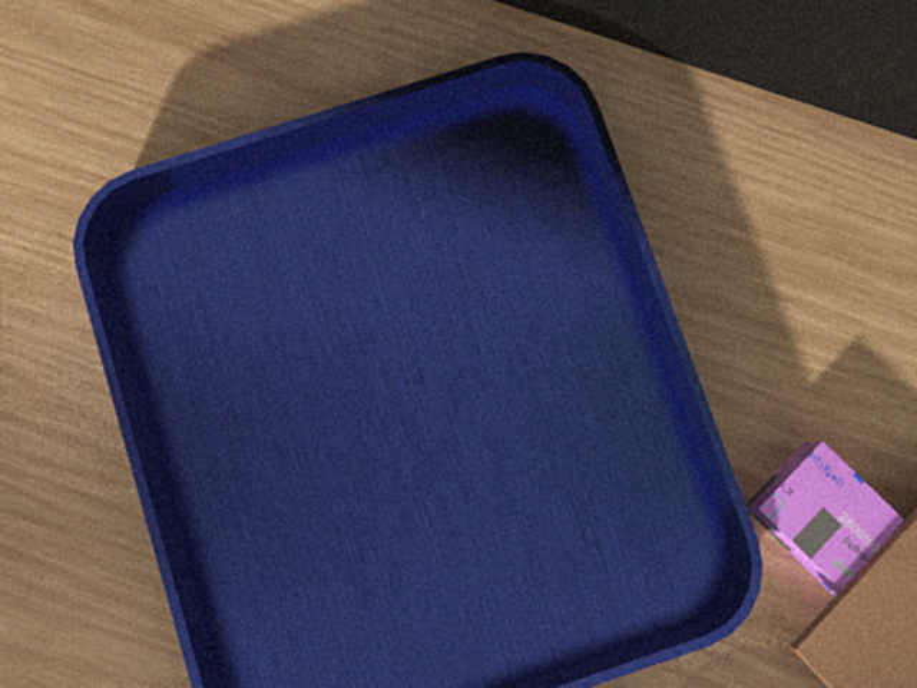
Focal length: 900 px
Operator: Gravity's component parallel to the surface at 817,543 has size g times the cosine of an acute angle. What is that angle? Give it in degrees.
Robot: 90°
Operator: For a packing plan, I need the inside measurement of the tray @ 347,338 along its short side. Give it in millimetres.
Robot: 290 millimetres
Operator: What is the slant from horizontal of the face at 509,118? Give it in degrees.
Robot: 0°
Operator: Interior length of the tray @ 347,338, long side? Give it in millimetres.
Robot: 326 millimetres
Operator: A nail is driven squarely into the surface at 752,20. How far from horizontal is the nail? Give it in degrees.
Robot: 0°
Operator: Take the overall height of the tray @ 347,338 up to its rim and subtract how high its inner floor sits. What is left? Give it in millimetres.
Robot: 32 millimetres
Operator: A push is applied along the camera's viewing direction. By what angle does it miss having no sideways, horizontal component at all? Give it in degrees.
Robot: 8°
